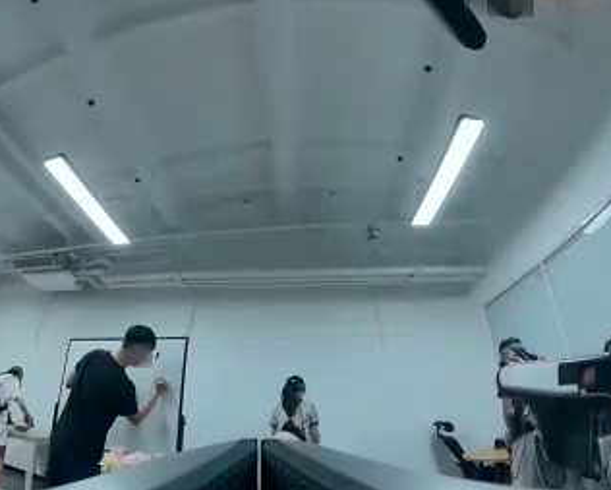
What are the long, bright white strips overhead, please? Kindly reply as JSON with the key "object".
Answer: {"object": "ceiling lights"}
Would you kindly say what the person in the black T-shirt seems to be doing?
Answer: Writing on a board.
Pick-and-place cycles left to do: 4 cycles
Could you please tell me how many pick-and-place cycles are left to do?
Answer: 4 cycles
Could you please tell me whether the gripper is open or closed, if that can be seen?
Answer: It can't be clearly seen.
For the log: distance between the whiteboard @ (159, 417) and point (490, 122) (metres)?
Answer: The distance is about 4.30 m.
